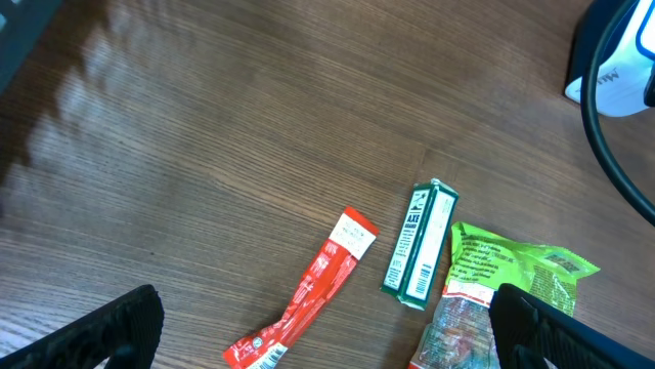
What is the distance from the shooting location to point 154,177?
0.789 ft

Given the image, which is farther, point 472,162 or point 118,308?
point 472,162

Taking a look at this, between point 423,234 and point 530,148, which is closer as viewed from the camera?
point 423,234

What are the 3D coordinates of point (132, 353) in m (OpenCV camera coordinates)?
(-0.049, 0.042, 0.083)

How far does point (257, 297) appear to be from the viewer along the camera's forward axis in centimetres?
25.0

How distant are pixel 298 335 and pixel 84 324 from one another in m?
0.194

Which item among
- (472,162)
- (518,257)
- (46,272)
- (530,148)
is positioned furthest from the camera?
(530,148)

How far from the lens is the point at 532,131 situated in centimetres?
33.9

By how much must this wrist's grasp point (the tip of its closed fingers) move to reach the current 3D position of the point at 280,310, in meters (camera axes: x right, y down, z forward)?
(-0.035, 0.061, 0.158)

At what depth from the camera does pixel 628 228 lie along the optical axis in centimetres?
36.1

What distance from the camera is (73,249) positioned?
22.2 centimetres

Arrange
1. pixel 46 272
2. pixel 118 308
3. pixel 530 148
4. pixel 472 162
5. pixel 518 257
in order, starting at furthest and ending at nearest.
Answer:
pixel 530 148, pixel 472 162, pixel 518 257, pixel 46 272, pixel 118 308

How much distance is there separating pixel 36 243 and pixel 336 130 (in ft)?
0.743

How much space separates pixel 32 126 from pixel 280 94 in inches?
6.83

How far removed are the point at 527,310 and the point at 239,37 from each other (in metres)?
0.270

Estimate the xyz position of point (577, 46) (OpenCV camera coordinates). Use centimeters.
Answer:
(27.1, -15.1, 35.6)

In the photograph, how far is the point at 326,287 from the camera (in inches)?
9.87

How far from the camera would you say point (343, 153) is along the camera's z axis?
0.282 m

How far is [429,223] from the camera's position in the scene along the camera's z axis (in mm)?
256

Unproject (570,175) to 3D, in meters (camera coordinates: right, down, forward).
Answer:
(0.255, -0.010, 0.347)

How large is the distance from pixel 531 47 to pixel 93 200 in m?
0.430

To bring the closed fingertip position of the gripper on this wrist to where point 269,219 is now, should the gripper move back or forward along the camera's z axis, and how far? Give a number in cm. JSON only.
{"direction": "forward", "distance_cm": 16.4}

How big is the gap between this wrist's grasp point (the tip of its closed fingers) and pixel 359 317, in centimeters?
19.1

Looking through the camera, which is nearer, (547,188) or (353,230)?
(353,230)

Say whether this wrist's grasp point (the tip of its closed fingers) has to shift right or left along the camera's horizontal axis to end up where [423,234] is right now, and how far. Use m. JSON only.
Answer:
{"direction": "right", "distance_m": 0.074}

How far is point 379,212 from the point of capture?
28.4 centimetres

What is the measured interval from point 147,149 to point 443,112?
25.5 cm
